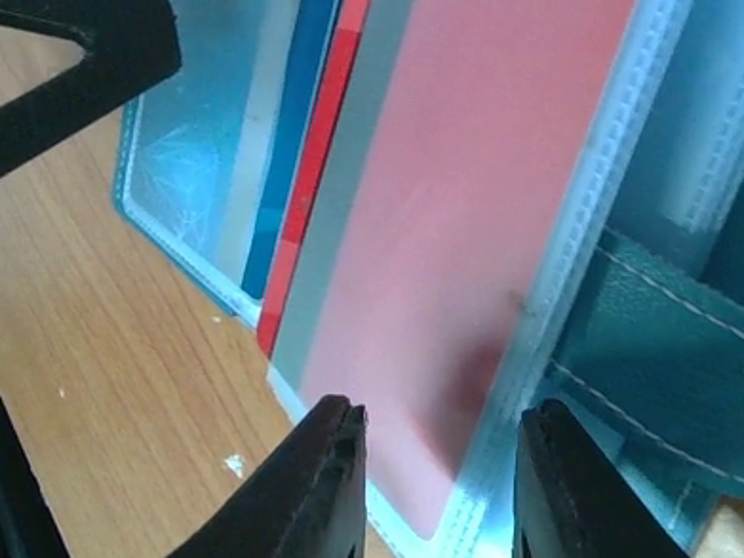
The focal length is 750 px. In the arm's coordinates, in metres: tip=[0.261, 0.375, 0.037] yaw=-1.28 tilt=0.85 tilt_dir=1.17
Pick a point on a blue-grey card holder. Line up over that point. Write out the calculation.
Blue-grey card holder: pixel (706, 376)
Spot straight below the gripper: (462, 422)
Gap right in the picture ≈ 0.030 m
Gap up in the picture ≈ 0.011 m
Picture right, in the arm's axes = (cos(yaw), sin(yaw)) = (cos(-1.28), sin(-1.28)) = (0.287, -0.958)
Picture up, in the arm's axes = (-sin(yaw), cos(yaw)) = (0.958, 0.287)
Move = gap right · picture right + gap up · picture up = 0.030 · (0.287, -0.958) + 0.011 · (0.958, 0.287) = (0.019, -0.026) m
New position = tip + move = (0.261, 0.375) + (0.019, -0.026) = (0.280, 0.349) m
Length of the move = √(0.019² + (-0.026)²) = 0.032 m
Lined up before the move (within 0.02 m)? 0.032 ≥ 0.02, so no
